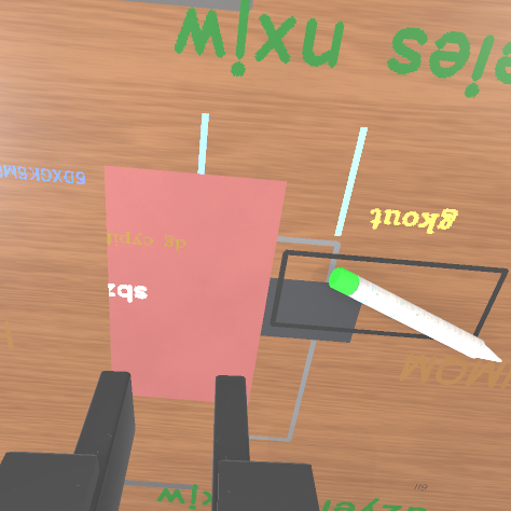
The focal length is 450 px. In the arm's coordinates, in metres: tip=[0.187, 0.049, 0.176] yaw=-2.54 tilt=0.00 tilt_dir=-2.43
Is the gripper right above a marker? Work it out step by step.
Marker: at (410, 314)
Going straight down, the gripper lands at: (198, 211)
Offset right in the image ≈ 0.115 m
Offset up in the image ≈ -0.051 m
Image right, in the arm's axes = (cos(yaw), sin(yaw)) = (cos(-2.54), sin(-2.54)) = (-0.824, -0.566)
Image up, in the arm's axes = (-sin(yaw), cos(yaw)) = (0.566, -0.824)
Move = offset right × image right + offset up × image up = 0.115 × (-0.824, -0.566) + (-0.051) × (0.566, -0.824) = (-0.124, -0.023) m
Goal = tip + move = (0.187, 0.049) + (-0.124, -0.023) = (0.063, 0.026) m
Distance to move = √((-0.124)² + (-0.023)²) = 0.126 m
Lined up (within 0.02 m)? 0.126 ≥ 0.02, so no
